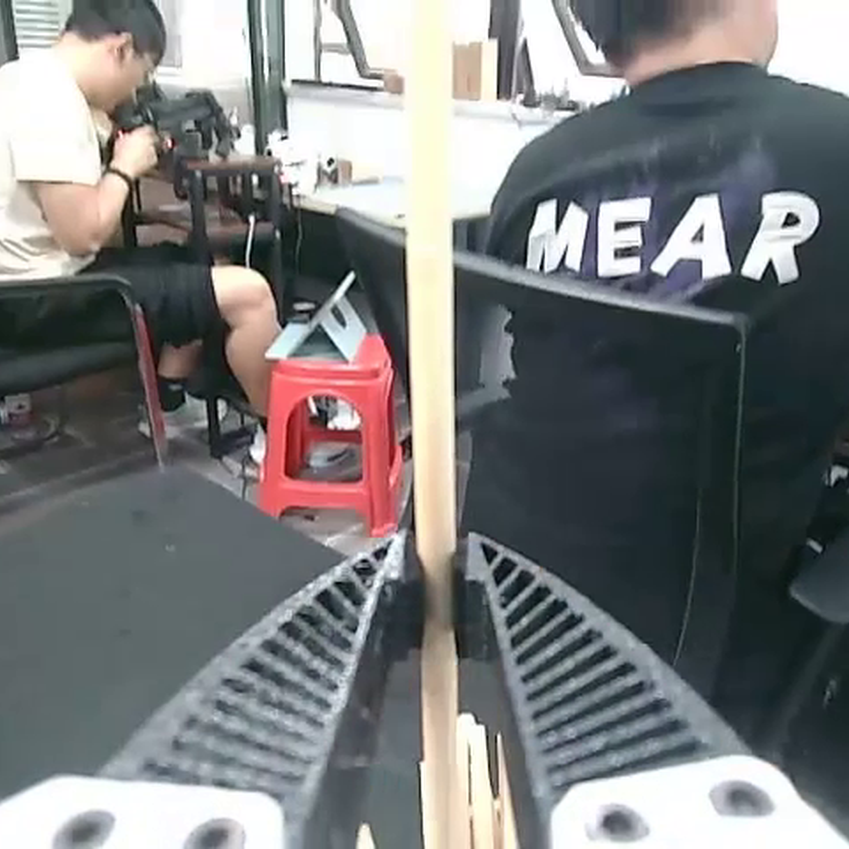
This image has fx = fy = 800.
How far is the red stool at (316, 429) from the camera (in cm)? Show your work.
Physical size: about 28.1 cm
Opposite edges: (270, 424), (395, 438)
Size in pixels = sqrt((395 - 270)^2 + (438 - 424)^2) = 126 px
Depth = focal length * physical size / size in pixels = 800 * 28.1 / 126 = 178.4 cm
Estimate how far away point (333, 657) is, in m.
0.100
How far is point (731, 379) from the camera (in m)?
0.641
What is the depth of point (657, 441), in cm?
69.6
